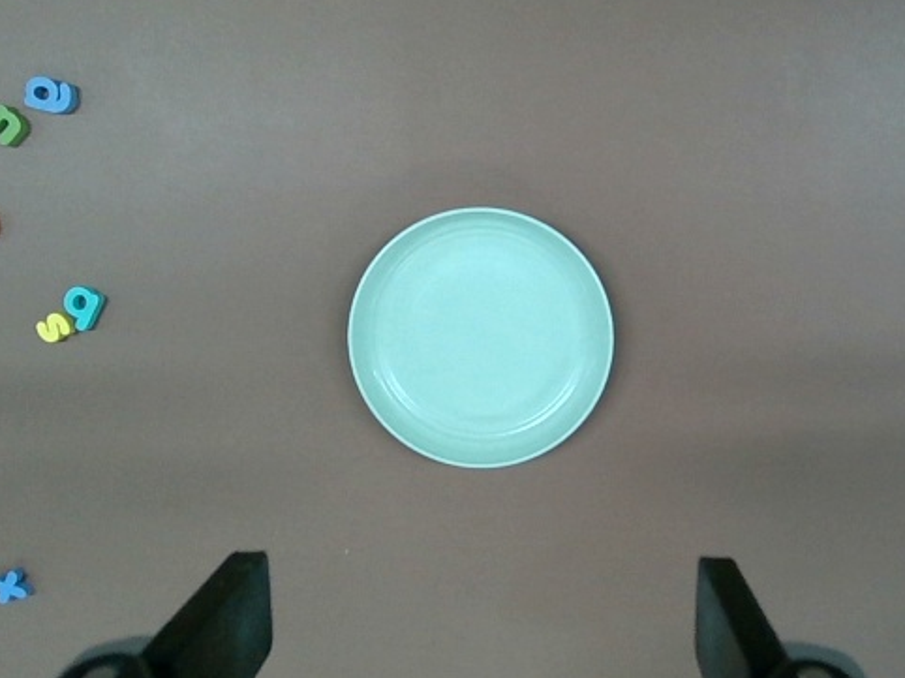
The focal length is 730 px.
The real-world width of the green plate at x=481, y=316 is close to 0.198 m.
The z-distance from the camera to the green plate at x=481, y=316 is 0.561 m.
